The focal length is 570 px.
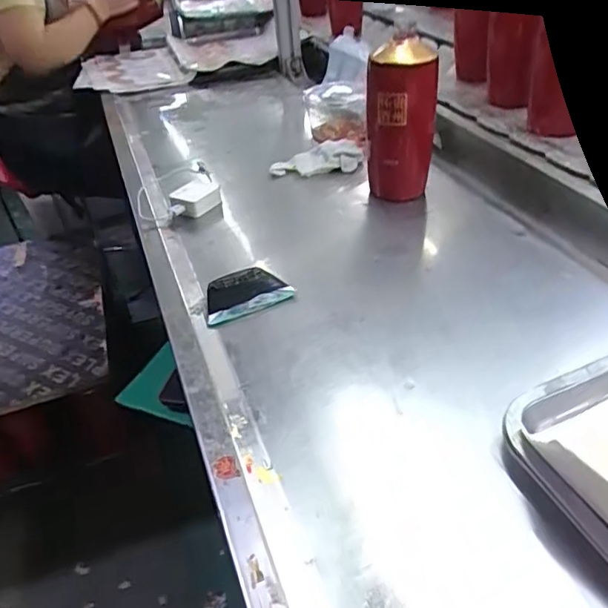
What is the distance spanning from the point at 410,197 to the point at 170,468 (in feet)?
2.524

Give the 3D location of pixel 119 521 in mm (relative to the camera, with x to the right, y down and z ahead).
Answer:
(-387, 455, 1195)

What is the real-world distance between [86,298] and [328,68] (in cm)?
69.7

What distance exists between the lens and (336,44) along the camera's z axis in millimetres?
1159

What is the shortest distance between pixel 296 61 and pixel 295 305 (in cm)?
101.3

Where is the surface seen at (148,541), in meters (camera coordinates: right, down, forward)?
(-0.315, 0.481, 1.157)

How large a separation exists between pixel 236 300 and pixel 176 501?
798 millimetres

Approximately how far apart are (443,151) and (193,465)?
78.7 centimetres

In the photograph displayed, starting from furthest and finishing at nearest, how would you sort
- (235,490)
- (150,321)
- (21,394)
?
(150,321)
(21,394)
(235,490)

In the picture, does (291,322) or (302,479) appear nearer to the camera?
(302,479)

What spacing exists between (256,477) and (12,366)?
0.865 m

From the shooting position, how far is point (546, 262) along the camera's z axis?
2.036 ft

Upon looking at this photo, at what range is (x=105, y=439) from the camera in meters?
1.114

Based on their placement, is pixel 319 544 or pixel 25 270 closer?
pixel 319 544

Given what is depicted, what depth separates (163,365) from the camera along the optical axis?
88.5 cm

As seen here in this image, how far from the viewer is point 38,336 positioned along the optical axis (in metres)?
1.159

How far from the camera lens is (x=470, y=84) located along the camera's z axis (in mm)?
1079

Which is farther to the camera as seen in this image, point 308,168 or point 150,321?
point 150,321

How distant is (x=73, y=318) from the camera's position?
1177mm

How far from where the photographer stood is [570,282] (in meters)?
0.604

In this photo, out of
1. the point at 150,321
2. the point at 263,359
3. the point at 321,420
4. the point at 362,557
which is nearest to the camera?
the point at 362,557

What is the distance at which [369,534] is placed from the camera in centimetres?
36.0

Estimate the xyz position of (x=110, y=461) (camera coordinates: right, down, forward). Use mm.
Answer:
(-390, 317, 1148)
